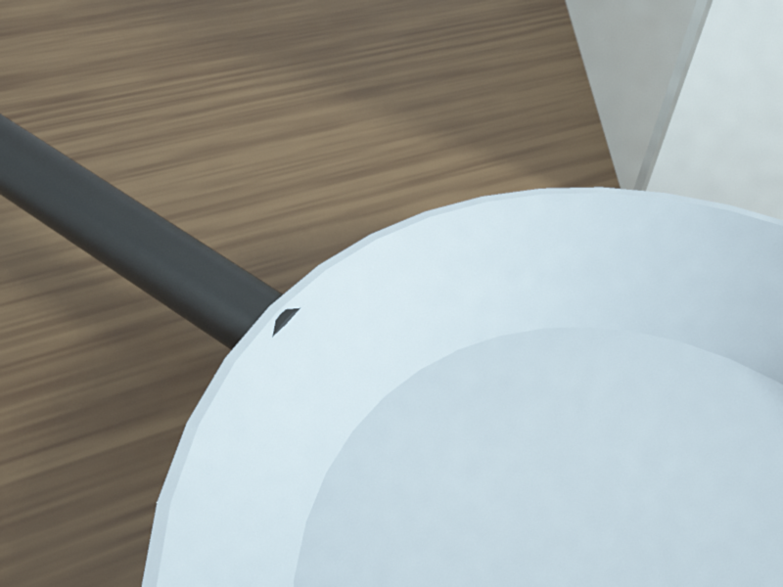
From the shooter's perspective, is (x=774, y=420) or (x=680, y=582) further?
(x=774, y=420)

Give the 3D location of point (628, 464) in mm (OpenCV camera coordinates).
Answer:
(71, 51, 212)

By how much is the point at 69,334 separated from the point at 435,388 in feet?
0.42

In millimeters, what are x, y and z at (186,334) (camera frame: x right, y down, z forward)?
(-72, 14, 249)

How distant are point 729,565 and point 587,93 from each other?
253mm

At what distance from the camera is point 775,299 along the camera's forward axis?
0.759 ft

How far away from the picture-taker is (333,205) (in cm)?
30.0

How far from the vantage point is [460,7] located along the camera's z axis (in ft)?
1.44

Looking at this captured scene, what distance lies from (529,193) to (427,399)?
0.252ft

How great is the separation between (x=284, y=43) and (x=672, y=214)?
0.832 feet

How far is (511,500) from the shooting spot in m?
0.20

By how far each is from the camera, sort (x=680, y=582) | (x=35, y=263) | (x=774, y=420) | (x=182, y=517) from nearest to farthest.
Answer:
1. (x=182, y=517)
2. (x=680, y=582)
3. (x=774, y=420)
4. (x=35, y=263)

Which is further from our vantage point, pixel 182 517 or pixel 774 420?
pixel 774 420

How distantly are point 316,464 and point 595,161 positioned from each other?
0.661 feet

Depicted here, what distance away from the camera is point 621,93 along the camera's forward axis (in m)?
0.32

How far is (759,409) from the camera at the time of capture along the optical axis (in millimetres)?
226

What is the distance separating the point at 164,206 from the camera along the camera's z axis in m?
0.30

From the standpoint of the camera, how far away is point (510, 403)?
226mm

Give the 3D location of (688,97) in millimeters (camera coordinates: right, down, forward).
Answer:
(109, -72, 258)

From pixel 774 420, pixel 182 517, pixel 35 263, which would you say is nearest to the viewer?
pixel 182 517

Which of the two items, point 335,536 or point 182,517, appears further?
point 335,536

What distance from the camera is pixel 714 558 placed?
0.630 ft

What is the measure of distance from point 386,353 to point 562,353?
62mm
